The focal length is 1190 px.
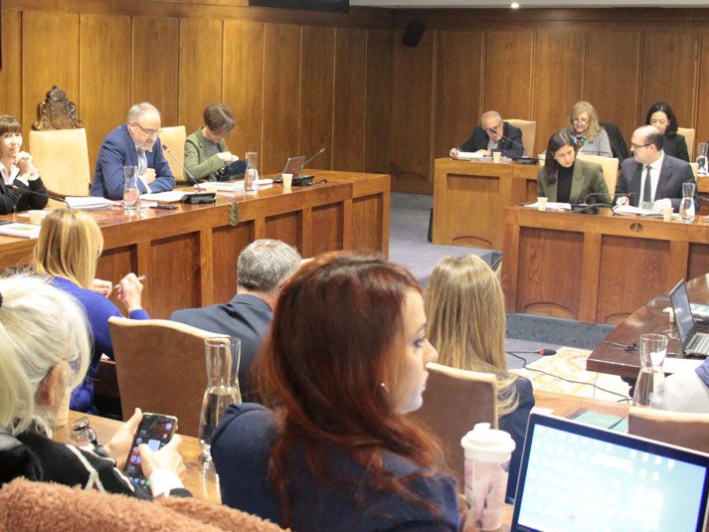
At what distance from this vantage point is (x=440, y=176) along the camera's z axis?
9.77m

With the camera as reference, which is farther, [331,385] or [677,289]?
[677,289]

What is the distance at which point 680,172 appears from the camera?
7.54 meters

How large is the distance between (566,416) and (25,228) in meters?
2.76

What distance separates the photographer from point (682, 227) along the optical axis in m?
6.65

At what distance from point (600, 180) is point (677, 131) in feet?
9.62

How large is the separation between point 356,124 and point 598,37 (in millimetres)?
2536

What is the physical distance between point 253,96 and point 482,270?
289 inches

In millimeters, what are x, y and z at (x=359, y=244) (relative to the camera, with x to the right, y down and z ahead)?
(31, -146, 7966)

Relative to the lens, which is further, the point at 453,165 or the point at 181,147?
the point at 453,165

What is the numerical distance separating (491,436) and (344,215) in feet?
18.0

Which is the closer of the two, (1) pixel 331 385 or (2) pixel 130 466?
(1) pixel 331 385

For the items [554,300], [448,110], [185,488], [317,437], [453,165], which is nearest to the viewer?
[317,437]

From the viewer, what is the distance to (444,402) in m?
2.82

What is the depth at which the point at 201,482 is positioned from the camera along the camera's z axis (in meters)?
2.45

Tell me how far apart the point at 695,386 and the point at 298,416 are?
1.55 meters

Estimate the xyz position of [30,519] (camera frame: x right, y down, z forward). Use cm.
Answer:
(-28, 22, 101)

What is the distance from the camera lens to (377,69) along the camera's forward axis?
12.5 meters

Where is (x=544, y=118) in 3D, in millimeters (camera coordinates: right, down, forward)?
(1925, -1501, 12361)

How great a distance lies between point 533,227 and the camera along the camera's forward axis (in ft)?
23.3

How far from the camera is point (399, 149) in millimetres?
12903

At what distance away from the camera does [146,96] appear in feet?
29.1

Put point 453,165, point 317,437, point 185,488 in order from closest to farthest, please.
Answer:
point 317,437, point 185,488, point 453,165
